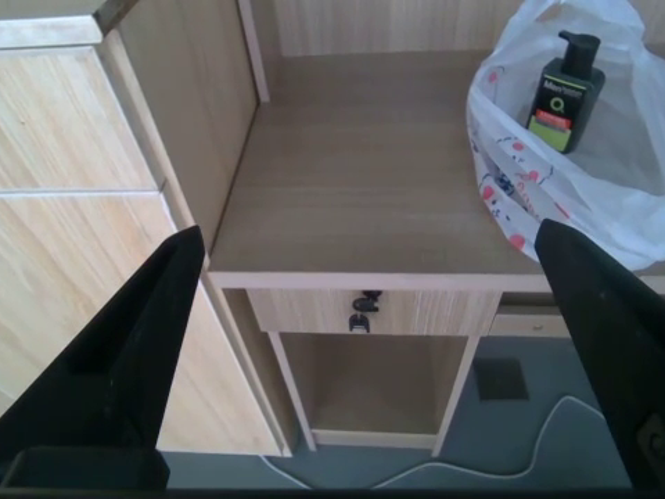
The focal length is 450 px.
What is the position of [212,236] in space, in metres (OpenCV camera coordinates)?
(-0.127, -0.014, 0.486)

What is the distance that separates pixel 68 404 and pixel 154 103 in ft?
1.08

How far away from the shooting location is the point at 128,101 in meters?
0.34

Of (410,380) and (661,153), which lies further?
(410,380)

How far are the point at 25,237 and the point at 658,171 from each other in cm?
63.4

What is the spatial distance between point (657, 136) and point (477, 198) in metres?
0.18

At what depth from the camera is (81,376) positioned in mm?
82

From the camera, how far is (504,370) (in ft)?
3.44

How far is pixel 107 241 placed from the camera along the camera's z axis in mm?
440

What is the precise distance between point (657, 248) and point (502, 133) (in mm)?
167

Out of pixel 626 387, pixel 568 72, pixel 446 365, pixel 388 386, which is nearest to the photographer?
pixel 626 387

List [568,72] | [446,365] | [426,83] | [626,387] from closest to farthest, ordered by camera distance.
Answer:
[626,387] → [568,72] → [426,83] → [446,365]

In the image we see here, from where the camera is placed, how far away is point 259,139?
23.28 inches

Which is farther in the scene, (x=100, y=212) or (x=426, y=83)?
(x=426, y=83)

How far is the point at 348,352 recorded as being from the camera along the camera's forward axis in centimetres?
97.2

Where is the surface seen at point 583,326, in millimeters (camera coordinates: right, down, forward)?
(61, 19, 110)

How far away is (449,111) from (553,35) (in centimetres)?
14.8

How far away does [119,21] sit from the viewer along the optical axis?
1.007ft

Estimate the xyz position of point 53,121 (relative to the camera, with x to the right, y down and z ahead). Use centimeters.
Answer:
(-21.2, -9.7, 34.3)

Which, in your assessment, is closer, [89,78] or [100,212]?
[89,78]

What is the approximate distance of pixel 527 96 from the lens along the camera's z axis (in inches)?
20.76

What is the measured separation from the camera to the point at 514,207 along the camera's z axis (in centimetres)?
44.4

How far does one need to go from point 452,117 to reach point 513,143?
6.93 inches
